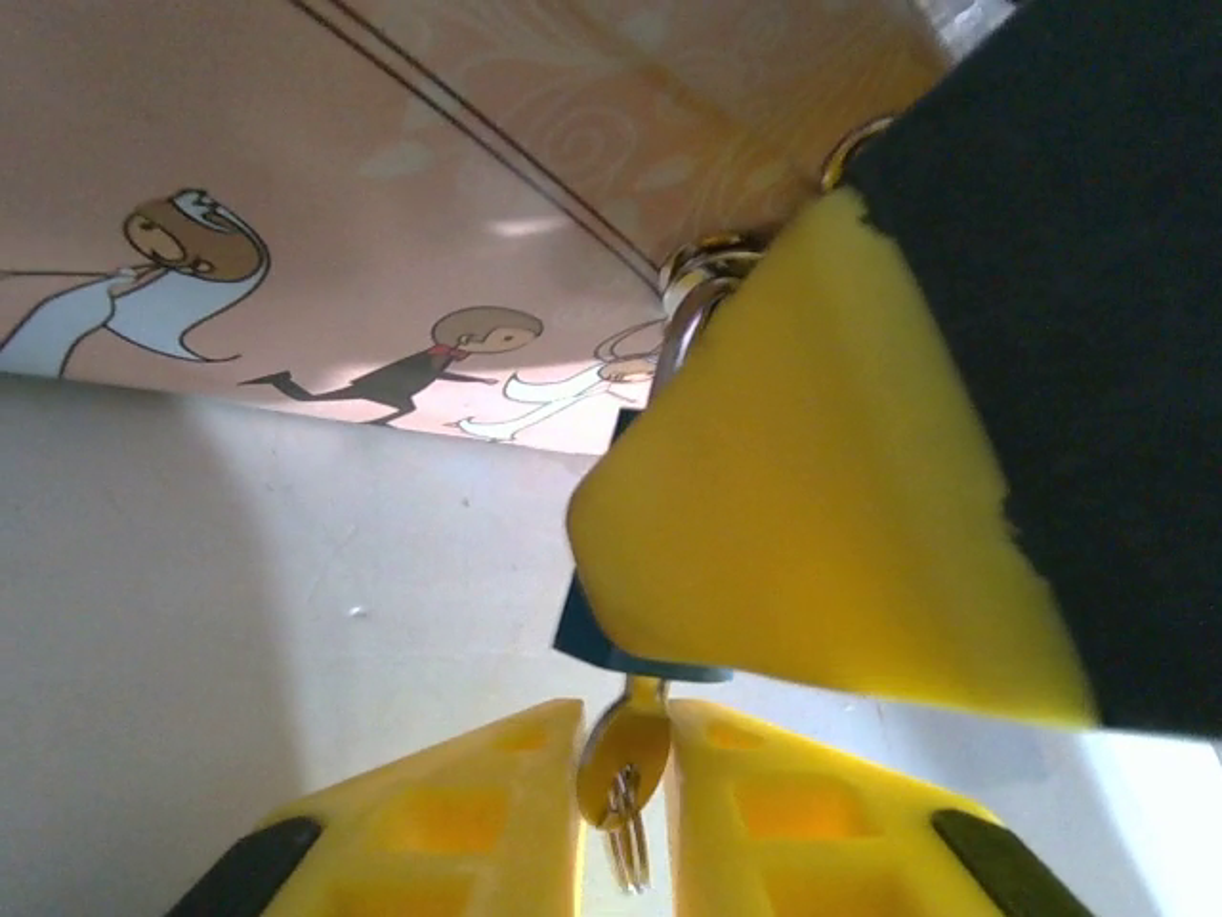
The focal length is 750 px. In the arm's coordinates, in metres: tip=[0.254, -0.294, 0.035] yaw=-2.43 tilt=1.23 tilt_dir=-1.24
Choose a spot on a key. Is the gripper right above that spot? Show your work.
Key: at (625, 765)
Where the gripper would land: (624, 737)
Offset right in the image ≈ -0.003 m
Offset up in the image ≈ -0.005 m
Image right, in the arm's axes = (cos(yaw), sin(yaw)) = (cos(-2.43), sin(-2.43)) = (-0.757, -0.653)
Image up, in the arm's axes = (-sin(yaw), cos(yaw)) = (0.653, -0.757)
Move = offset right × image right + offset up × image up = -0.003 × (-0.757, -0.653) + (-0.005) × (0.653, -0.757) = (-0.001, 0.006) m
Target = tip + move = (0.254, -0.294) + (-0.001, 0.006) = (0.253, -0.288) m
Length of the move = √((-0.001)² + 0.006²) = 0.006 m
Lined up (within 0.02 m)? 0.006 < 0.02, so yes
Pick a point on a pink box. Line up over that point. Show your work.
Pink box: at (287, 115)
Where the gripper would land: (624, 737)
Offset right in the image ≈ -0.066 m
Offset up in the image ≈ 0.020 m
Image right, in the arm's axes = (cos(yaw), sin(yaw)) = (cos(-2.43), sin(-2.43)) = (-0.757, -0.653)
Image up, in the arm's axes = (-sin(yaw), cos(yaw)) = (0.653, -0.757)
Move = offset right × image right + offset up × image up = -0.066 × (-0.757, -0.653) + 0.020 × (0.653, -0.757) = (0.063, 0.028) m
Target = tip + move = (0.254, -0.294) + (0.063, 0.028) = (0.317, -0.266) m
Length of the move = √(0.063² + 0.028²) = 0.069 m
Lined up to begin with (within 0.02 m)? 0.069 ≥ 0.02, so no
